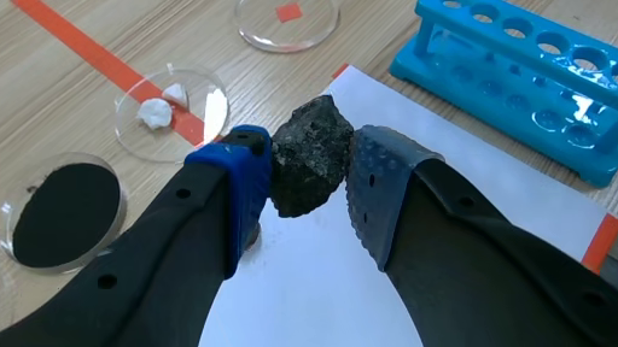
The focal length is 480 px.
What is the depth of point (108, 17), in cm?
43.7
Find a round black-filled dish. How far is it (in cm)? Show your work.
Location: (65, 212)
Opposite edges: (14, 258), (111, 167)
Span in the image = sqrt((111 - 14)^2 + (258 - 167)^2) = 133 px
Real span ≈ 8.6 cm
Distance from the camera = focal length * real span / span in the image = 480 * 8.6 / 133 = 31.0 cm
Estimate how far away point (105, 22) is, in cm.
43.3
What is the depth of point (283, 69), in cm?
38.4
